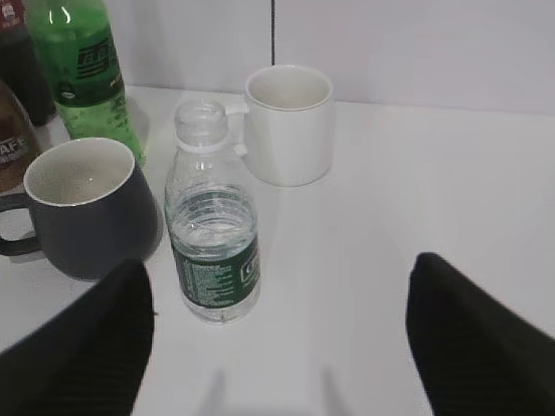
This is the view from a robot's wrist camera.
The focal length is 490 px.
Input: how far apart point (80,380) and point (523,220)
Give it in m. No need to be exact. Digits only.
Output: 0.38
Input: How far is point (508,345) from me, looking through this camera, in m? No need to be exact. Digits only.
Output: 0.08
Input: Give me the depth of point (500,156). Give it in m. No need to be exact. Digits only.
Output: 0.44
Input: Which sits further from the lens, point (30,16) or point (344,142)?
Output: point (344,142)
Input: Is point (318,175) nearer the camera than point (80,380) is?
Output: nope
Input: Depth of point (523,220) from the viewer, in m? No need to be exact. Digits only.
Output: 0.39
